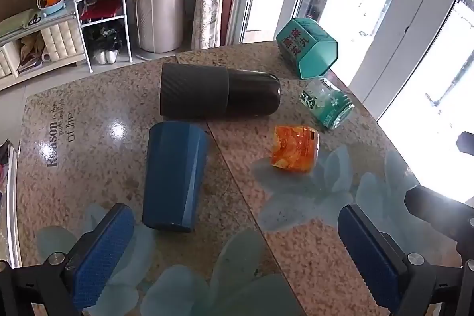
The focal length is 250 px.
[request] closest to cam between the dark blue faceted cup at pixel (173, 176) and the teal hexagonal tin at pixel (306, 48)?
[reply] Going with the dark blue faceted cup.
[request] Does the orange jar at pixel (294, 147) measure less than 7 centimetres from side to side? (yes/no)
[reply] Yes
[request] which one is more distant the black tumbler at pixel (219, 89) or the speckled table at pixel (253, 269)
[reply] It's the black tumbler.
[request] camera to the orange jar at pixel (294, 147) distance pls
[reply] 30.2 centimetres, roughly.
